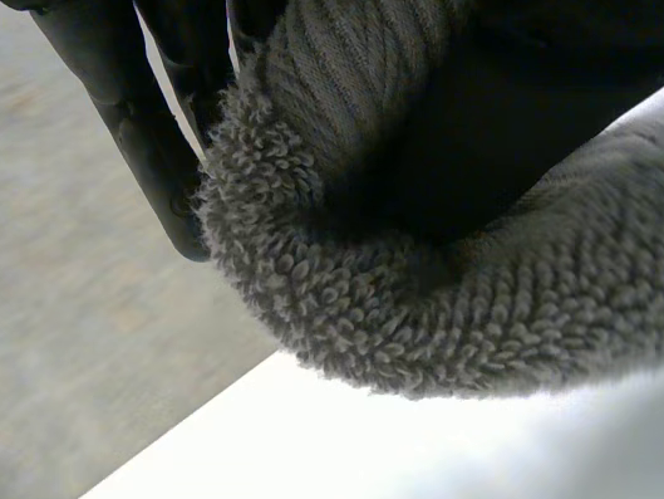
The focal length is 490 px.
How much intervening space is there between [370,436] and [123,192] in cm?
38.3

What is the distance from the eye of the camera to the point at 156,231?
585 millimetres

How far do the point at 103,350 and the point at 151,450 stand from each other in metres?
0.139

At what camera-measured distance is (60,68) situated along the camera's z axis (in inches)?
20.91

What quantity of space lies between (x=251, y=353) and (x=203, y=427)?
106 millimetres

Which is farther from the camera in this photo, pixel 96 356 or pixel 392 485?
pixel 96 356

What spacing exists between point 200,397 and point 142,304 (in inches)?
5.57

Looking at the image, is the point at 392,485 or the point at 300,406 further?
the point at 300,406

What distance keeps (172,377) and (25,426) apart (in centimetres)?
17.3

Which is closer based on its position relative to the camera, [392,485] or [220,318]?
[392,485]

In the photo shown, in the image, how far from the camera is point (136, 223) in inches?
22.73

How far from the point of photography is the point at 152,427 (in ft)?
2.028

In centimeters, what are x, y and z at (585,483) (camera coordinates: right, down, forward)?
(16.2, 14.9, 31.0)

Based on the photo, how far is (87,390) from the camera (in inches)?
23.25

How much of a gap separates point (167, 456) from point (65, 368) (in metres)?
0.159

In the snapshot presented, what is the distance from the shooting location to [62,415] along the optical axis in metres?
0.587

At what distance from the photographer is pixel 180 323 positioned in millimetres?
609

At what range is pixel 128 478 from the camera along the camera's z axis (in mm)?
577

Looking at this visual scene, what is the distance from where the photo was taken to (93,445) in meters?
0.602

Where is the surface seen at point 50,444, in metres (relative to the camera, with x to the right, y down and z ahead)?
(-0.339, 0.235, 0.589)

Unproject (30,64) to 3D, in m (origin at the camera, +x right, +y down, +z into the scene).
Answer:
(-0.321, -0.197, 0.523)
